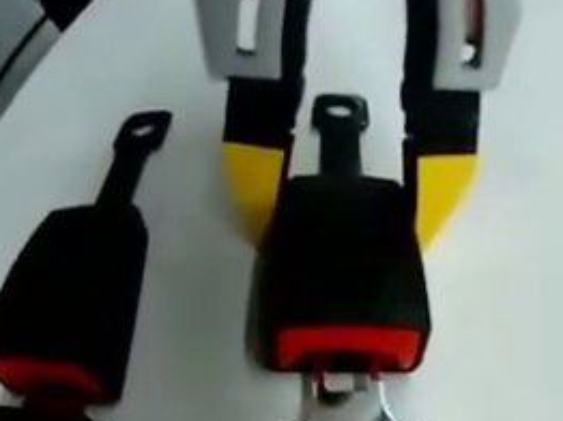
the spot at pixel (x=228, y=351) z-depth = 15 cm
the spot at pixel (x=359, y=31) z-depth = 30 cm
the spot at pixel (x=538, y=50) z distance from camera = 30 cm
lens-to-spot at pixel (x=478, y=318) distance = 16 cm
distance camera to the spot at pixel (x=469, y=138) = 14 cm
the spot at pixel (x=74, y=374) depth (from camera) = 12 cm
